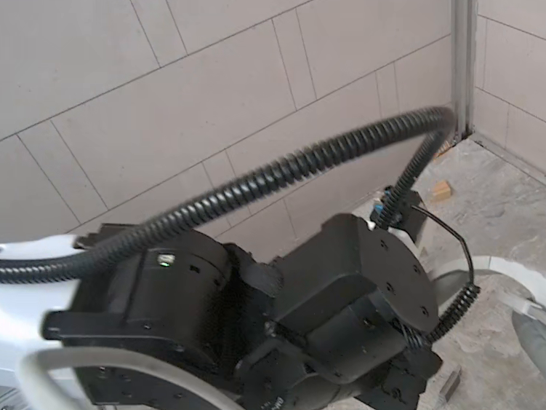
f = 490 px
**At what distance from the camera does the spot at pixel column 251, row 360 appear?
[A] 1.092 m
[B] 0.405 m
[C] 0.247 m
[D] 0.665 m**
C

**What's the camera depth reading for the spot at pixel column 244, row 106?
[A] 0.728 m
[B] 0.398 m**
A

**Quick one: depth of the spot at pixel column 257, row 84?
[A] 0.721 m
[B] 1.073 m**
A

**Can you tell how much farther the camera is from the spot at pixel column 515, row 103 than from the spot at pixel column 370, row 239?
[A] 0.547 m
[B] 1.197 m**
A

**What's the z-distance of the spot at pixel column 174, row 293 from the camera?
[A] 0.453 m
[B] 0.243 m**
B

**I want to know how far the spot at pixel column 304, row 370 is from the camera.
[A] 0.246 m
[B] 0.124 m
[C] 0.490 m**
A

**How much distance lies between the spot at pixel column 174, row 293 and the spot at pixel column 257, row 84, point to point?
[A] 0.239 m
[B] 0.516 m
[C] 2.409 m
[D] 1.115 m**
B

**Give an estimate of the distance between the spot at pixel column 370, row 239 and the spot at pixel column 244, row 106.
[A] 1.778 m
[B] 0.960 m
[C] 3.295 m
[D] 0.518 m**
D

